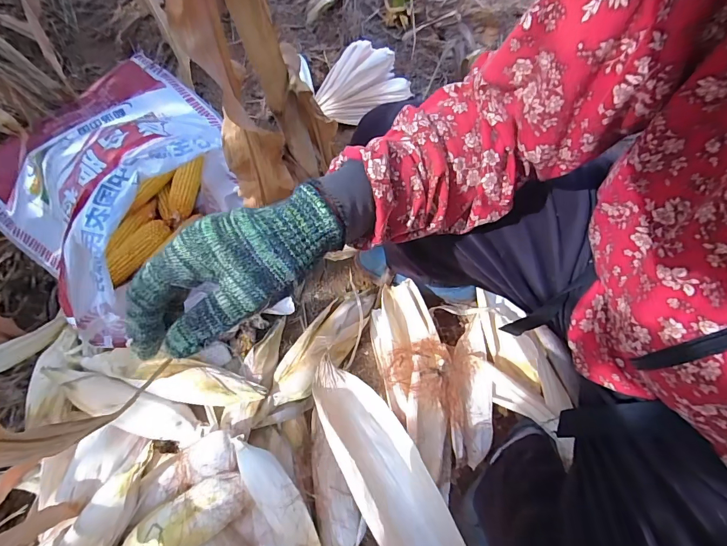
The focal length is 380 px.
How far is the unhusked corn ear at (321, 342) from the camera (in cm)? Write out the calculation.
Opposite edges: (373, 293), (274, 405)
True size ≈ 27.9 cm
Size in pixels = √((373 - 274)² + (405 - 293)²) = 149 px
Depth = focal length · true size / size in pixels = 380 · 27.9 / 149 = 71.2 cm
